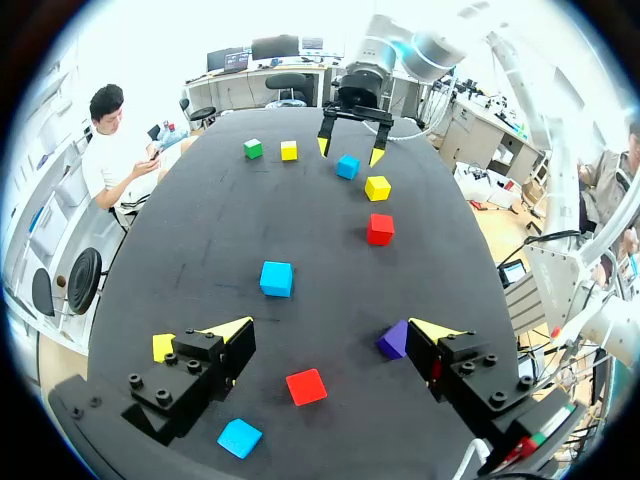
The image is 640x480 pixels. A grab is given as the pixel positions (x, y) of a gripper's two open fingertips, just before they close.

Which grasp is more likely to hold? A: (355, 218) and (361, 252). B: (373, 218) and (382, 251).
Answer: B

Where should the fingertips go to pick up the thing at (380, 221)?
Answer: [[359, 230], [395, 236]]

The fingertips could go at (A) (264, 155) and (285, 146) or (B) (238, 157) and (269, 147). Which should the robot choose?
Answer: B

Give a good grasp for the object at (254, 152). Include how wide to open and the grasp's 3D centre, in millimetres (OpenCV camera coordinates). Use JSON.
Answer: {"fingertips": [[242, 156], [264, 148]], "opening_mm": 54, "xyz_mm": [-163, -199, 400]}

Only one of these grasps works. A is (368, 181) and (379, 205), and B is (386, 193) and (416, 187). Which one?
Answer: A

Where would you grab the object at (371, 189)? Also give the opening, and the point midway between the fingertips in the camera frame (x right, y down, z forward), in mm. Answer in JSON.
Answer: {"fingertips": [[353, 189], [398, 199]], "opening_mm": 79, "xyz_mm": [78, -85, 341]}

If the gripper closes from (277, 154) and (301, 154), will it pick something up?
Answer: Yes

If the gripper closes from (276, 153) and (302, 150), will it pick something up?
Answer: Yes

